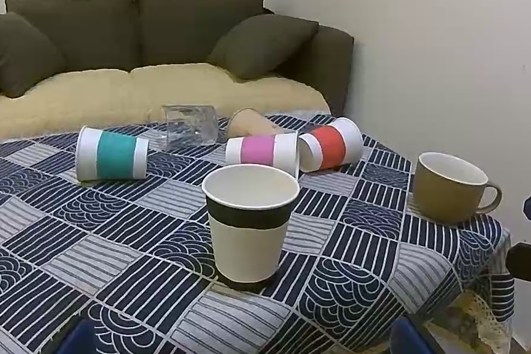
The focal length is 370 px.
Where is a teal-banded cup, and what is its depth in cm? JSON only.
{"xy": [112, 153], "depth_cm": 44.1}
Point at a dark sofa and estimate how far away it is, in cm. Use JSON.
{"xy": [136, 54], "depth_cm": 132.2}
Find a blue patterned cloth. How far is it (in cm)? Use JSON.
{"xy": [34, 283], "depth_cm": 29.5}
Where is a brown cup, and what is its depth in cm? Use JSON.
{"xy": [247, 121], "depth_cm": 54.5}
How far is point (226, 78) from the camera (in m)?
1.119
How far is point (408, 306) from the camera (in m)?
0.369
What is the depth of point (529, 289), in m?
0.653
